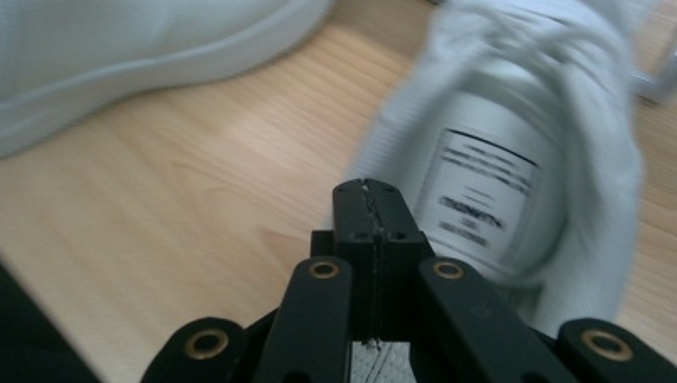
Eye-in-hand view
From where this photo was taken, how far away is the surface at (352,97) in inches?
9.2
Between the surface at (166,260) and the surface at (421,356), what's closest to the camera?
surface at (421,356)
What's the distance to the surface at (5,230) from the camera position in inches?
8.2
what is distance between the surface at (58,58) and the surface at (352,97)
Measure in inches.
6.5
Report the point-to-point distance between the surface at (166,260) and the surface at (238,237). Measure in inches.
1.6
